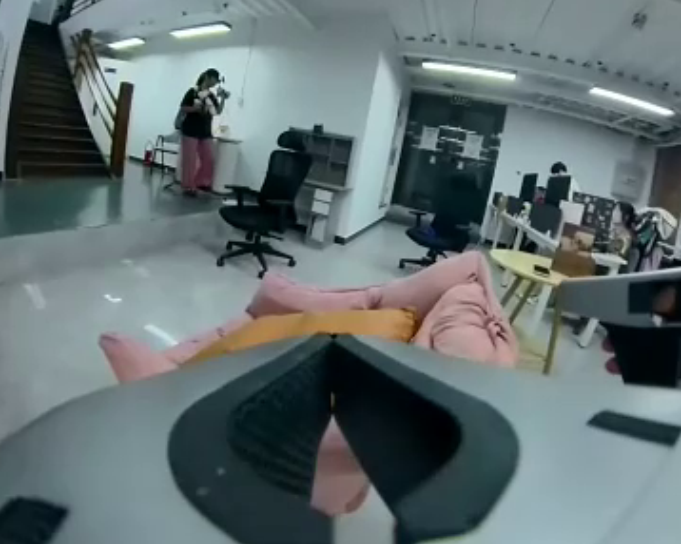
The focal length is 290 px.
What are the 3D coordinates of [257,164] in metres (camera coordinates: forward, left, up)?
(3.442, 1.078, 1.365)

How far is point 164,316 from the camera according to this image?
1519 millimetres

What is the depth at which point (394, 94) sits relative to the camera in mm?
3641

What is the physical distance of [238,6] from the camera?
256.3 cm

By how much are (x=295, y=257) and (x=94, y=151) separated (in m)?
3.089

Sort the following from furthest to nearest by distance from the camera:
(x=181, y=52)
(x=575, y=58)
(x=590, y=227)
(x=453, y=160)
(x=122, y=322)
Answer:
(x=453, y=160), (x=181, y=52), (x=575, y=58), (x=590, y=227), (x=122, y=322)

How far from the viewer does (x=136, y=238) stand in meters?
1.923

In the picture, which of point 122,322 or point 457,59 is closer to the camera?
point 122,322

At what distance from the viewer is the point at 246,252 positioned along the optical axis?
92.37 inches

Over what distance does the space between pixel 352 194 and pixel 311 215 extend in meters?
0.566

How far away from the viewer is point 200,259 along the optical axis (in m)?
2.234

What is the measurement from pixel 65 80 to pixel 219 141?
3.048 m

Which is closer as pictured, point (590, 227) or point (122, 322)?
point (122, 322)

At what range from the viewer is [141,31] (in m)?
3.178

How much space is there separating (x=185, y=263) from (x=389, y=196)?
4035 millimetres

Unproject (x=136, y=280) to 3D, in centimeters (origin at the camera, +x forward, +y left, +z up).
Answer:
(169.9, 135.2, -11.7)

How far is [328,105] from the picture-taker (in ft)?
9.782

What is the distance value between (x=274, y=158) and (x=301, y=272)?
105.2 cm

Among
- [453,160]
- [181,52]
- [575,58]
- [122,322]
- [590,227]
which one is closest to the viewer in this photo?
[122,322]

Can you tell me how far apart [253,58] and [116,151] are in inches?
88.31

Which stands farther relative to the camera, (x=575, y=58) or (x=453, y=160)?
(x=453, y=160)

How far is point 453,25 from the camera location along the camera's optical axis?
242.4 centimetres

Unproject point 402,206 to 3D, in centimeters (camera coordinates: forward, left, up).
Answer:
(527.8, -117.7, 120.4)
